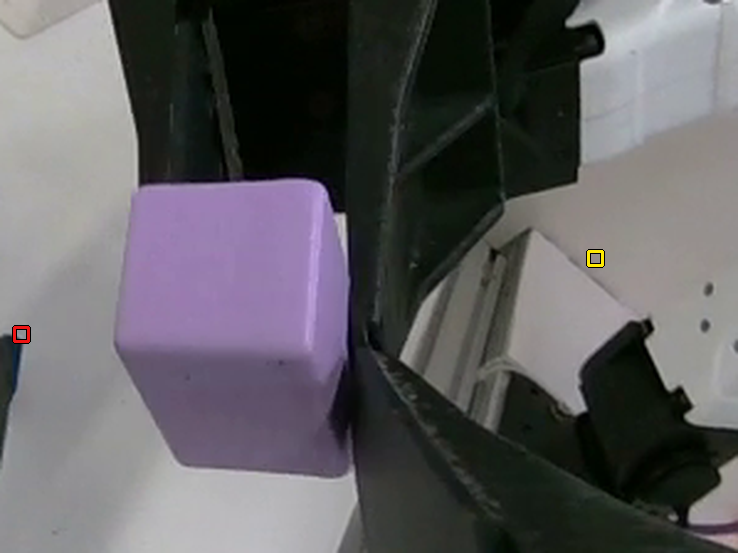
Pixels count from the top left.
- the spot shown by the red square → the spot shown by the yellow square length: 554 millimetres
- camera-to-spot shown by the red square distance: 456 millimetres
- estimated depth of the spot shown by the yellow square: 874 millimetres
